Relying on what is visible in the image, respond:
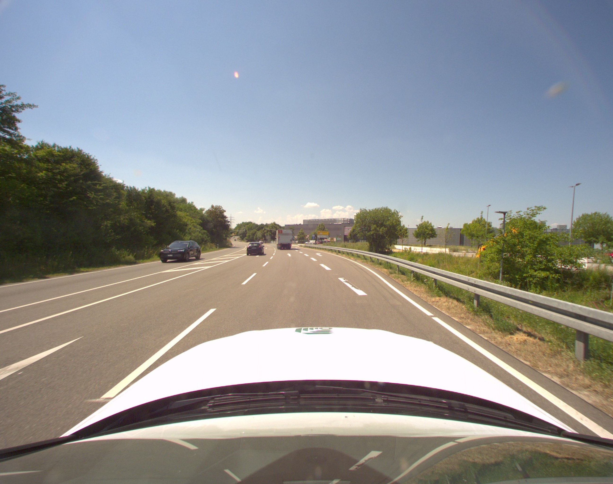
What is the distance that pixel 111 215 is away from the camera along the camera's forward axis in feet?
67.0

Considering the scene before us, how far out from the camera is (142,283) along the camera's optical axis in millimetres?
8507

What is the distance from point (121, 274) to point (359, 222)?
30.5 meters

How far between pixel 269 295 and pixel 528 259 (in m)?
15.5

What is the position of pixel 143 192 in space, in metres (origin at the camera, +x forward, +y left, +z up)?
(27.16, 19.79, 5.62)

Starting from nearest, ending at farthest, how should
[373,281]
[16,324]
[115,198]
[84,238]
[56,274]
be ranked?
1. [16,324]
2. [373,281]
3. [56,274]
4. [84,238]
5. [115,198]

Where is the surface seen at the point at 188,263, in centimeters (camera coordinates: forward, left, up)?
(1696, 902, -164)

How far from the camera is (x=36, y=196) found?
13.3 metres

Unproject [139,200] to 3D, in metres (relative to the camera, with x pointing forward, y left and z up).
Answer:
(24.26, 18.09, 4.17)

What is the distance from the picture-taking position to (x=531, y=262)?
1341 centimetres

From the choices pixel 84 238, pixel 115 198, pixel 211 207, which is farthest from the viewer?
pixel 211 207

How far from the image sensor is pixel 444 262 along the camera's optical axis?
21664 millimetres

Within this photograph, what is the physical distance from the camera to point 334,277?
981 cm

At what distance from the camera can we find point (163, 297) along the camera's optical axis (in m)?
6.31

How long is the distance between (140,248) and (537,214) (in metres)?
31.1

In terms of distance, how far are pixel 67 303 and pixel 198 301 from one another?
327 cm

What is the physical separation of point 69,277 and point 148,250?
12.5 metres

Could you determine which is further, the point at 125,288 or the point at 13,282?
the point at 13,282

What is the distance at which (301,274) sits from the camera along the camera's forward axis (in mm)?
10632

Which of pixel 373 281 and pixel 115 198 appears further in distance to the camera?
pixel 115 198

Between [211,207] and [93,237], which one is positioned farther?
[211,207]

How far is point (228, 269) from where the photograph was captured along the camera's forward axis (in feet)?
42.0

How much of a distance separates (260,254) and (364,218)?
60.7ft
